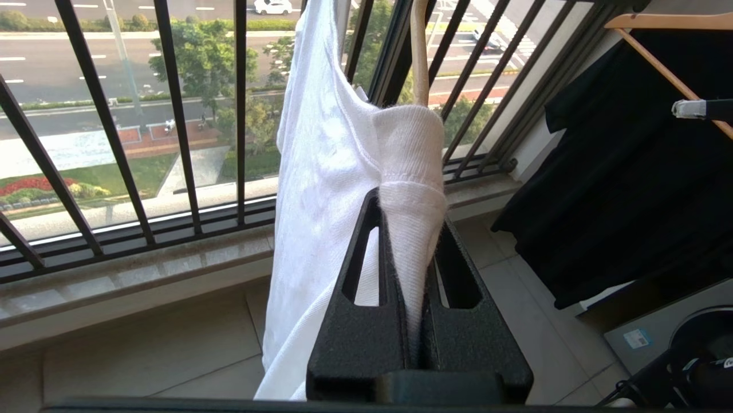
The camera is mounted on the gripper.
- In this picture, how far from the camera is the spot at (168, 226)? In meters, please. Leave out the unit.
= 1.078
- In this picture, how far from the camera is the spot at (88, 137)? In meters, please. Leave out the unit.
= 0.821
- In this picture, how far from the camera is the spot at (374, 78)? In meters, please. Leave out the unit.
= 1.014
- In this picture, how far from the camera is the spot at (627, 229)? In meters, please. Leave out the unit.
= 0.861
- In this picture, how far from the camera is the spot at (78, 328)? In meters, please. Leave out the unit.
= 1.046
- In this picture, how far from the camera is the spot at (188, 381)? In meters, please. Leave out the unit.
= 1.119
